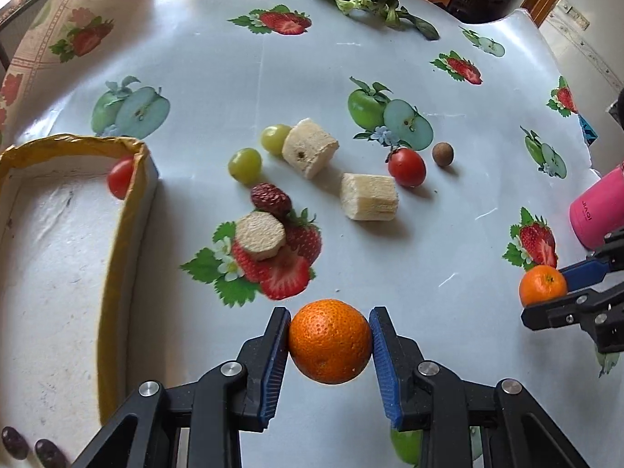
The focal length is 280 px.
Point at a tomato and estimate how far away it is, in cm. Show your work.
Location: (406, 167)
Opposite edges: (392, 150), (421, 184)
Span in pixels = √((421 − 392)² + (184 − 150)²) = 45 px
Actual span ≈ 3.6 cm
Distance from the camera = focal length × actual span ÷ span in pixels = 280 × 3.6 ÷ 45 = 22.4 cm
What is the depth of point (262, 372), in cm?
7.8
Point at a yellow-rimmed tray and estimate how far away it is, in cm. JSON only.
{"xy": [128, 197], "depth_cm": 13.6}
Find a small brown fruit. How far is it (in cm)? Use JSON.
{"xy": [442, 154], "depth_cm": 23.5}
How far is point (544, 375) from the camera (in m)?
0.18
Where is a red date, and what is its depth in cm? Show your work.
Location: (270, 197)
Opposite edges: (251, 189), (292, 210)
Span in pixels = √((292 − 251)² + (210 − 189)²) = 46 px
Actual span ≈ 3.1 cm
Distance from the camera = focal length × actual span ÷ span in pixels = 280 × 3.1 ÷ 46 = 18.9 cm
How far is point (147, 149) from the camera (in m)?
0.15
